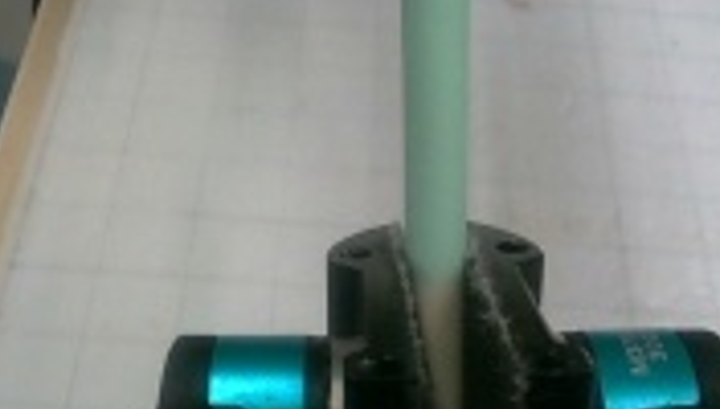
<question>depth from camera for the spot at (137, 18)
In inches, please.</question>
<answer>Approximately 11 inches.</answer>
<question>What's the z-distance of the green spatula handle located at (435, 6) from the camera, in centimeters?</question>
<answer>The depth is 9 centimeters.</answer>
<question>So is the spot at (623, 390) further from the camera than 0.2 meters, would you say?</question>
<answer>No</answer>
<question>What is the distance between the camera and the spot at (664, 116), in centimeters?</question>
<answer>28 centimeters or so.</answer>
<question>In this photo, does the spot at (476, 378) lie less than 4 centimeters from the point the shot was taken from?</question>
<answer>No</answer>
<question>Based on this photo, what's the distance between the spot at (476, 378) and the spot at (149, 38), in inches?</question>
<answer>Somewhere around 9 inches.</answer>
